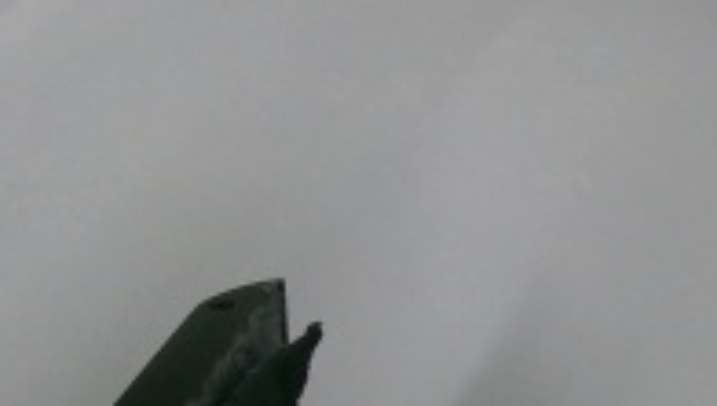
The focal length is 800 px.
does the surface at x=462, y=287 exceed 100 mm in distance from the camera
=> yep
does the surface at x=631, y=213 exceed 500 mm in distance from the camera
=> nope
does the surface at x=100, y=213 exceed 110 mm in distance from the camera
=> yep
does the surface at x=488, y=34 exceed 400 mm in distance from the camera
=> nope
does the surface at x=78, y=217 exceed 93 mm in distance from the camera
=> yep
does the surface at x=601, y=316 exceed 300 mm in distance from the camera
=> nope
